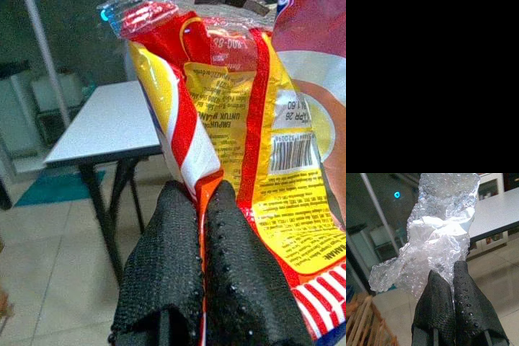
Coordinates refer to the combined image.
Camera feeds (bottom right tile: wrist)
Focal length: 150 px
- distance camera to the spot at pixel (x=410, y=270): 5 inches
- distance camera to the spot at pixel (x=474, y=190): 5 inches
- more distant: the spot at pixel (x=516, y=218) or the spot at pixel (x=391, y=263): The spot at pixel (x=516, y=218)
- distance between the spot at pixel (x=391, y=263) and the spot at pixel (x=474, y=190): 4 inches
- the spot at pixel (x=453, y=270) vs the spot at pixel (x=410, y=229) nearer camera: The spot at pixel (x=453, y=270)
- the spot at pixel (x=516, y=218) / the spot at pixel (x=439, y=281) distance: 25 inches
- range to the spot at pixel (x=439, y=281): 3 inches
